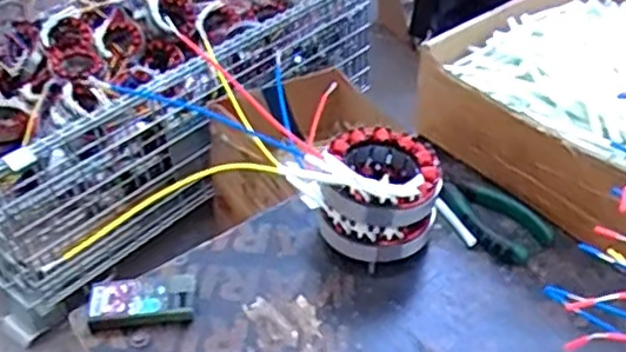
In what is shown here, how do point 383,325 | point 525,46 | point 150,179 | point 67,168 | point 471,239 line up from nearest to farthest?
point 383,325 < point 471,239 < point 525,46 < point 67,168 < point 150,179

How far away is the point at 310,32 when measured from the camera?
1.276 meters

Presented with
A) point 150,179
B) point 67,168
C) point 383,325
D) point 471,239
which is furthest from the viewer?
point 150,179

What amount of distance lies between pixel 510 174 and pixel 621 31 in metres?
0.210

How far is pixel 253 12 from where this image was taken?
1403 mm

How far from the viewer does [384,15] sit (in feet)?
6.347

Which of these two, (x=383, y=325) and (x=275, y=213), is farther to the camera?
(x=275, y=213)

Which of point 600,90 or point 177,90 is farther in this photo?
point 177,90

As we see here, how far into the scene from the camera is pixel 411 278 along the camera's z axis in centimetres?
50.2

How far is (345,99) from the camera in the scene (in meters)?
1.244

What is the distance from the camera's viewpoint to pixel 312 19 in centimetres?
126.4

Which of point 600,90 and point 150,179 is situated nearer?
point 600,90

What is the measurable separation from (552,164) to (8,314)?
986 millimetres

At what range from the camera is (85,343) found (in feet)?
1.512

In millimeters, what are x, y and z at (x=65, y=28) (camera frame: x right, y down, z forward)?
(-423, -253, 1254)

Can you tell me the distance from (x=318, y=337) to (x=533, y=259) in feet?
0.575

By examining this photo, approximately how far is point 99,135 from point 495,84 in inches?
25.60

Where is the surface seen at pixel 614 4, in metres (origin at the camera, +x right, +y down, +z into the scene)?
(0.306, -0.175, 0.673)

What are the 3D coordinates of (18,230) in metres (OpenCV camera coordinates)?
(-0.401, 0.075, 0.995)

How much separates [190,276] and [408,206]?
161mm

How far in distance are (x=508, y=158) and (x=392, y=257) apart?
130mm

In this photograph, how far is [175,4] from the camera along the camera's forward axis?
50.83 inches

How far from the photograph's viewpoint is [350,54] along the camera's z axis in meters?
1.383
